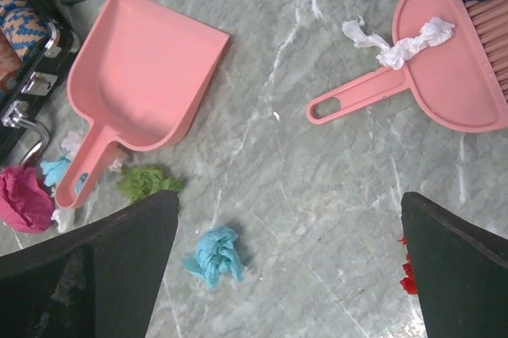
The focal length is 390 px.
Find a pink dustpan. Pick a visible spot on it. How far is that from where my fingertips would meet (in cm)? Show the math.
Where the fingertips would meet: pixel (286, 198), depth ≈ 14.9 cm
Pink dustpan: pixel (143, 67), depth ≈ 37.1 cm
Ahead = object depth - fingertip depth = 37.1 - 14.9 = 22.2 cm
Right of the fingertips ≈ -14.6 cm
Down from the fingertips ≈ -9.8 cm
Total distance = sqrt(ahead^2 + right^2 + down^2) = sqrt(22.2^2 + (-14.6)^2 + (-9.8)^2) = 28.3 cm
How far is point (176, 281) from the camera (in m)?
0.36
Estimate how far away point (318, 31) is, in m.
0.31
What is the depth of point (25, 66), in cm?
37.1
